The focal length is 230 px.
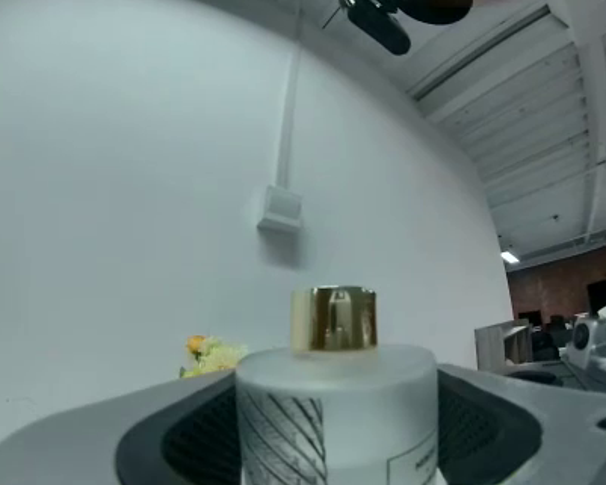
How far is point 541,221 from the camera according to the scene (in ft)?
8.180

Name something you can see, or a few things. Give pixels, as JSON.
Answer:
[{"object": "bottle", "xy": [336, 479]}]

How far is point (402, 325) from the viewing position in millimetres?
617

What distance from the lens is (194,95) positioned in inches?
19.79

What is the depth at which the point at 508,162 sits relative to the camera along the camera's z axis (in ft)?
5.681

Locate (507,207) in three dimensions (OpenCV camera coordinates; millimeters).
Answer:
(2771, -545, 2398)

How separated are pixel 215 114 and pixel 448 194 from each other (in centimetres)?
114.3

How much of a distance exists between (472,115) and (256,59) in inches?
68.19

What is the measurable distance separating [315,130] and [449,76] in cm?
133.5

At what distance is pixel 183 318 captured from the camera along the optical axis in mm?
370

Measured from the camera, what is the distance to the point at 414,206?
33.27 inches

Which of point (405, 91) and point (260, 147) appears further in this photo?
point (405, 91)

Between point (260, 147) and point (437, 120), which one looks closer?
point (260, 147)

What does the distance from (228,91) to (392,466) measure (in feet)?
2.389

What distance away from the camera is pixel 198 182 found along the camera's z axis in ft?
1.492

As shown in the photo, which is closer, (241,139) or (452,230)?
(241,139)

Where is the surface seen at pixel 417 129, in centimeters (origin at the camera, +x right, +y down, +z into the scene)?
(62.6, -65.9, 112.7)

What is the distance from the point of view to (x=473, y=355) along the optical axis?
0.811 m
